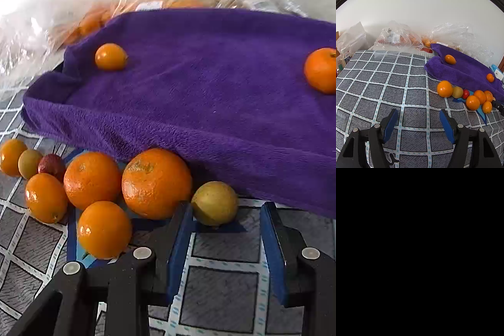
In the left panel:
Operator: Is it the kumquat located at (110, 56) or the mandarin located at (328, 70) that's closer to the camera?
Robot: The mandarin, it seems.
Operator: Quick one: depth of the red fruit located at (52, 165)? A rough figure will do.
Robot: Somewhere near 17 centimeters.
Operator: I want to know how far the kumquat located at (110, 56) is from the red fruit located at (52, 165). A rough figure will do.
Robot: The distance is about 13 centimeters.
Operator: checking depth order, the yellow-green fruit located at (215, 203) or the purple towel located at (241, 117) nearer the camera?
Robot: Looks like the yellow-green fruit.
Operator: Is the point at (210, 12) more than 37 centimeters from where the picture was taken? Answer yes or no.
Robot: no
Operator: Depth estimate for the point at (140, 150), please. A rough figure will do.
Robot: Somewhere near 15 centimeters.
